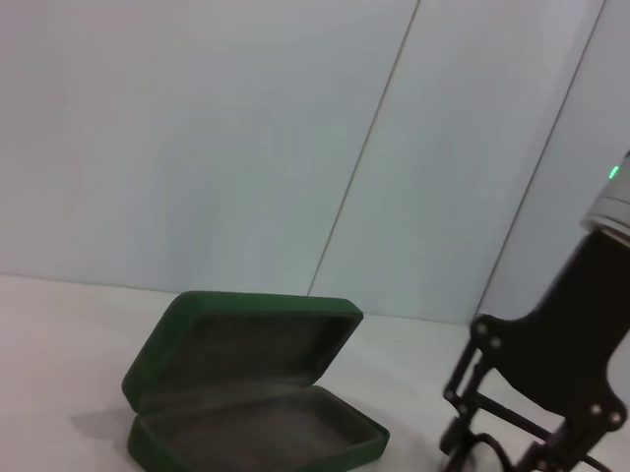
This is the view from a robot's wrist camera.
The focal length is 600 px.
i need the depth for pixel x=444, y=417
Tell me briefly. Relative to the camera, pixel x=444, y=417 sits at a depth of 48.8 cm.
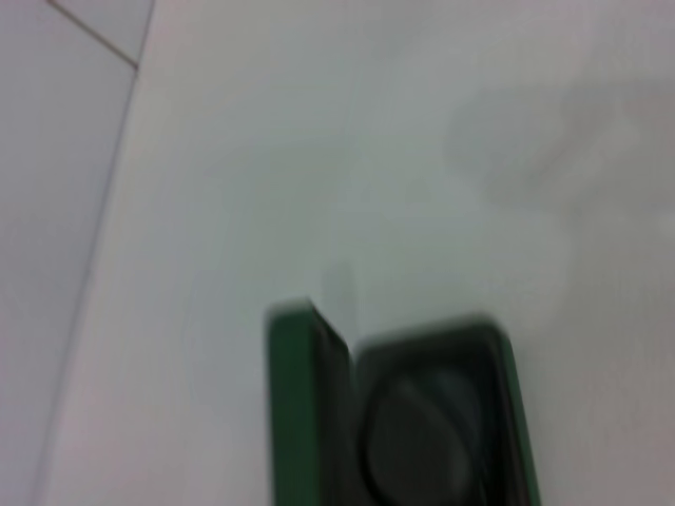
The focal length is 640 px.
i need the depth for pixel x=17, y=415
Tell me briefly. Relative to the camera, pixel x=17, y=415 sits at a depth of 35.0 cm.
